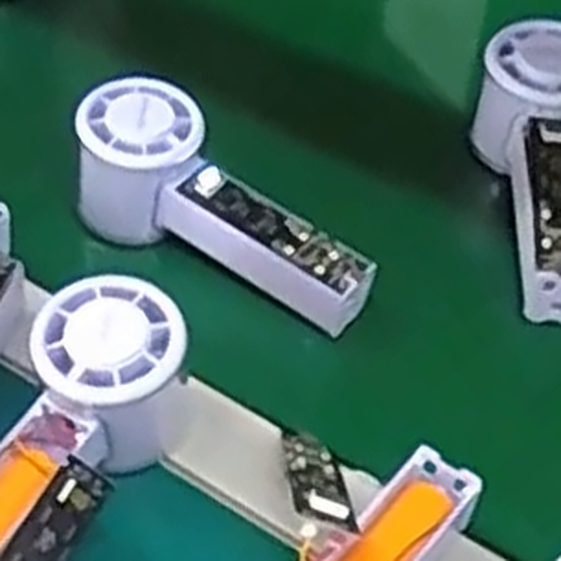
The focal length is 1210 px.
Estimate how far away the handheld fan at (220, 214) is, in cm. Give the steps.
Edge pixels: (75, 135), (375, 264)
True size ≈ 14.4 cm
Size in the image = √((375 - 75)² + (264 - 135)²) = 327 px
Depth = focal length × true size / size in the image = 1210 × 14.4 / 327 = 53.3 cm
